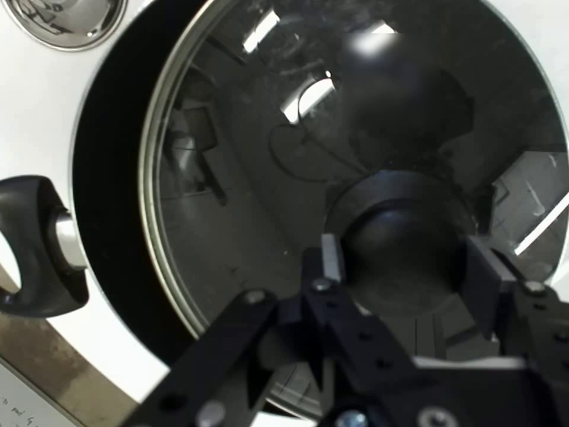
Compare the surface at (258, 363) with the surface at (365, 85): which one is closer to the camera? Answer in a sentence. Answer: Pretty sure it's the surface at (258, 363).
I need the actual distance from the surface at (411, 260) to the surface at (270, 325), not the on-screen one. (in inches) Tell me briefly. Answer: ~3 inches
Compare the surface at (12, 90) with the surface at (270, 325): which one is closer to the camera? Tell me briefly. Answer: Closer: the surface at (270, 325)
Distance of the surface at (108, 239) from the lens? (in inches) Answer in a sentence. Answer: The camera is 10 inches from the surface at (108, 239).
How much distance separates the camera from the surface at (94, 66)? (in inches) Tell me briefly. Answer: 13 inches from the camera.
